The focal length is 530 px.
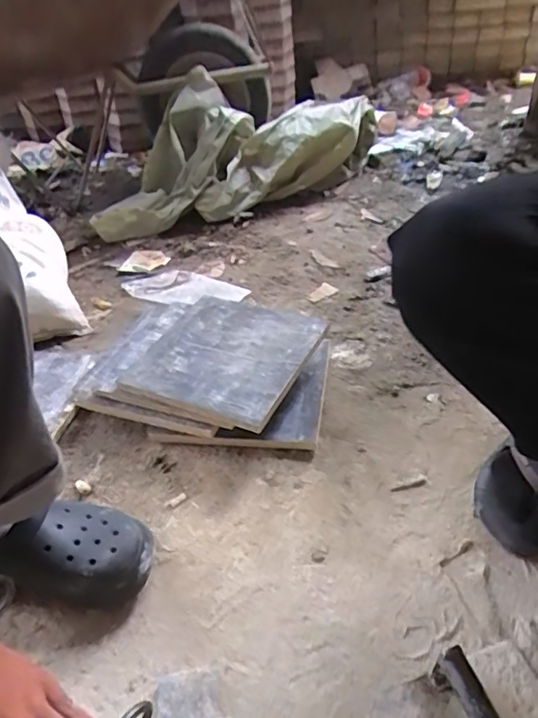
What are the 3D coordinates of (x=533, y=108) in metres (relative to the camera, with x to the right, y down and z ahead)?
(1.157, -1.097, 2.314)

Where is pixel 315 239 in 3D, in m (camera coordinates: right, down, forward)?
(0.112, -0.286, 1.267)

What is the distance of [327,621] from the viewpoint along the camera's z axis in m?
0.585

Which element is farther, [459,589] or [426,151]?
[426,151]

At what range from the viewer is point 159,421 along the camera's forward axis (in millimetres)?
778

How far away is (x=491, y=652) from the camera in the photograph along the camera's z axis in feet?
1.782

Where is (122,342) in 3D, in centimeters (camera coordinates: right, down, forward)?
(-26.2, -2.9, 94.7)

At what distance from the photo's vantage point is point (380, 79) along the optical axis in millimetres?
2150

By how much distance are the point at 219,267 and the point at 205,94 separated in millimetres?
460

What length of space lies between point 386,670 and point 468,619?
0.354ft

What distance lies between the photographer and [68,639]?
60.1cm

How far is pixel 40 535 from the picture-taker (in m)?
0.614

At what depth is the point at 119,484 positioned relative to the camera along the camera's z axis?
0.761m

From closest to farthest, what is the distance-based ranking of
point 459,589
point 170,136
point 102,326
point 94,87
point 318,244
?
1. point 459,589
2. point 102,326
3. point 318,244
4. point 170,136
5. point 94,87

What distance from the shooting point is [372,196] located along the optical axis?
1470 millimetres

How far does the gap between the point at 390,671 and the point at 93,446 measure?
517 mm

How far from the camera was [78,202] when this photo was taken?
155.7 cm

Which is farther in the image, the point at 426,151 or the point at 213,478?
the point at 426,151

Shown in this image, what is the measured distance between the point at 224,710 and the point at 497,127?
2.203 m

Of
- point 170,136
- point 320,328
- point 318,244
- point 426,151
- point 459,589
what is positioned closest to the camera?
point 459,589

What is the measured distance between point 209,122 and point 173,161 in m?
0.138

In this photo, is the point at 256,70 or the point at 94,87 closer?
the point at 256,70

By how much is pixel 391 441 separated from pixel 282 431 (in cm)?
15.8
